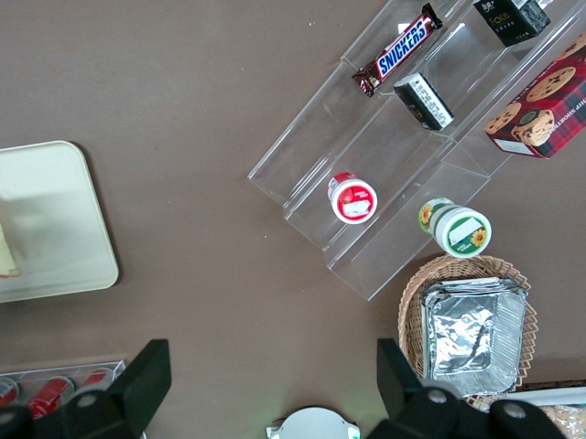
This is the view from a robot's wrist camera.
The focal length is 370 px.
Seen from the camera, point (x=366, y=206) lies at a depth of 0.403 meters.
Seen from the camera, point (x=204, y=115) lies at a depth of 0.568 meters.
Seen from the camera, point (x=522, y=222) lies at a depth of 0.634 meters.
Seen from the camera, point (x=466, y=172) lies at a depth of 0.526 meters.
